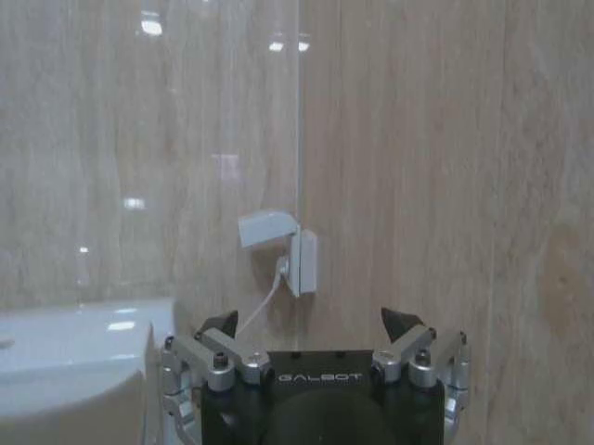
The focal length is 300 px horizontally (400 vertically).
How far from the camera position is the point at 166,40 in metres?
0.566

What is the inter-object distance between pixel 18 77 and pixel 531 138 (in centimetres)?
71.9

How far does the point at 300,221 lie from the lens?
0.618m

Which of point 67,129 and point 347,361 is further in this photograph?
point 67,129

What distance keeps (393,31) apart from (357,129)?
0.334 ft

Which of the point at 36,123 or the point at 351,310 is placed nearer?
the point at 351,310

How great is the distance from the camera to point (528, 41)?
0.164m

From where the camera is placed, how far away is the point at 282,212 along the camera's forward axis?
1.802 ft

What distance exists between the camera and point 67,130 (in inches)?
20.56

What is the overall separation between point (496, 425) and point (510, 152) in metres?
0.127

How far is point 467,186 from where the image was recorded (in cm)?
20.7

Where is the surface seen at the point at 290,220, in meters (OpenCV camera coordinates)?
(-0.020, -0.015, 0.550)

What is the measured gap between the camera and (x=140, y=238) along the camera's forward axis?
0.546 m

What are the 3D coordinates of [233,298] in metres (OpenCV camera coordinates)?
(-0.132, 0.097, 0.583)

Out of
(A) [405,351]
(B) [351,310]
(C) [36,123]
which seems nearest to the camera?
(A) [405,351]

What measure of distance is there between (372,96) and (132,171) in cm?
44.4

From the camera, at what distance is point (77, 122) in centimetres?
52.6

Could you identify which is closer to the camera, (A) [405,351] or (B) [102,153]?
(A) [405,351]

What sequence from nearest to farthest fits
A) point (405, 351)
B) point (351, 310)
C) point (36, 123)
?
point (405, 351)
point (351, 310)
point (36, 123)

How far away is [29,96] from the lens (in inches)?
20.07

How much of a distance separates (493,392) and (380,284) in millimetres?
150

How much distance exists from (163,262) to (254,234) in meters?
0.176

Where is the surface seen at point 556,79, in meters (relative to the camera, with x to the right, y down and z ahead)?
(0.129, -0.058, 0.150)
